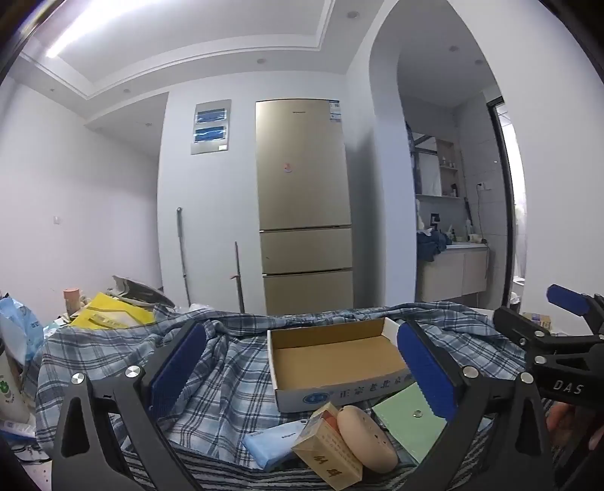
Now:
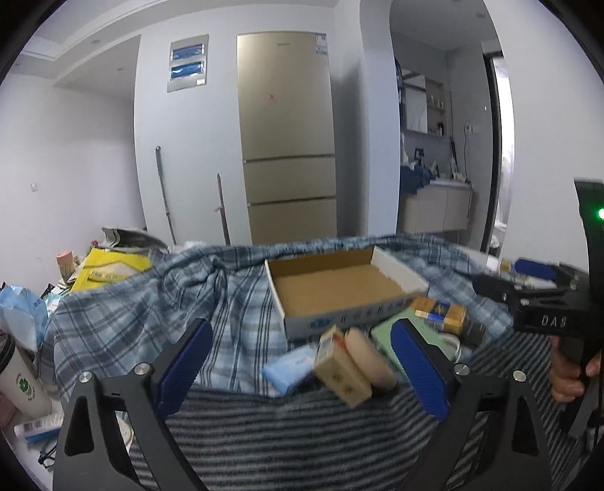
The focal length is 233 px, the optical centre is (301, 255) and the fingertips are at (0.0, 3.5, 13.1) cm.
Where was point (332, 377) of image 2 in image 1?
[314, 459]
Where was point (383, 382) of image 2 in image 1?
[379, 464]
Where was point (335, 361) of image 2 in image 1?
[319, 442]
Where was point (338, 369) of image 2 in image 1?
[321, 451]
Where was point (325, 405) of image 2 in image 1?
[306, 486]
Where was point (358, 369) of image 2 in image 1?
[349, 450]
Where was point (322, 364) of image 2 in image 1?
[303, 445]
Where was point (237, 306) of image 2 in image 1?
[233, 372]
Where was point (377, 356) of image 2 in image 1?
[374, 436]
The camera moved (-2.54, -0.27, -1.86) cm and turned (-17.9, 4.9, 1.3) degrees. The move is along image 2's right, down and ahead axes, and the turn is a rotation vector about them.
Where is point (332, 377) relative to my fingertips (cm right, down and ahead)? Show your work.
In image 1: (314, 459)
Lens distortion: noticeable, but triangulation still works here
Corrected for the turn = (314, 459) rotated by (17.9, -4.9, -1.3) degrees = (296, 355)
Shift in x = 296 − 332 = -36 px
Pixels from centre = 296 − 301 = -5 px
Depth = (focal length × move right − pixels from centre × move ahead) / shift = (233 × (-2.54) − (-5) × (-1.86)) / (-36) = (-591.82 − 9.3) / (-36) = -601.12 / (-36) = 16.7 cm
Right of the camera ≈ 2.5 cm
Down from the camera ≈ 9.8 cm
Offset = (right, down, depth) − fingertips = (2.5, 9.8, 16.7) − (0.0, 3.5, 13.1) = (2.5, 6.3, 3.6) cm
Would the fingertips close on that exact spot? no
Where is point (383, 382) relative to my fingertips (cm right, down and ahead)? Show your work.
In image 1: (379, 464)
Lens distortion: too large to triangulate
Estimated depth ≈ 18.0 cm
Right of the camera ≈ 7.5 cm
Down from the camera ≈ 11.6 cm
Offset = (right, down, depth) − fingertips = (7.5, 11.6, 18.0) − (0.0, 3.5, 13.1) = (7.5, 8.1, 4.9) cm
Would the fingertips close on that exact spot? no
